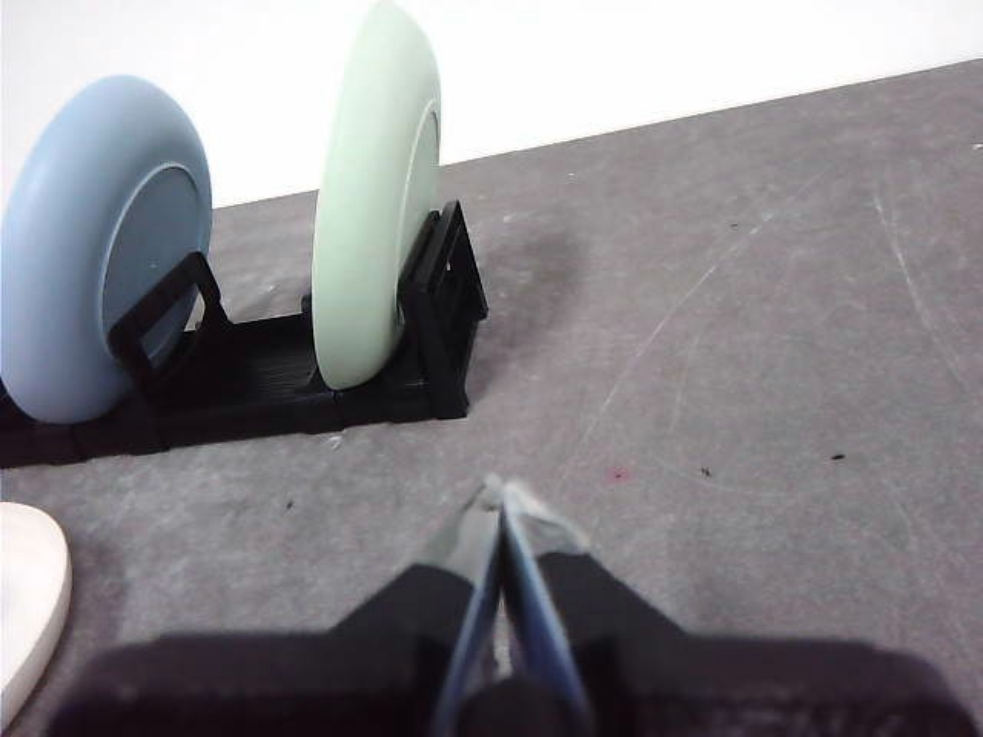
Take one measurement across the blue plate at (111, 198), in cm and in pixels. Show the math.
Real size ≈ 18.2 cm
Opposite edges: (11, 396), (174, 102)
Size in pixels = sqrt((174 - 11)^2 + (396 - 102)^2) = 336 px
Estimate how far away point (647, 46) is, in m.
0.695
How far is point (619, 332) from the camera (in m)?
0.408
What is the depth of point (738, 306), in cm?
40.2
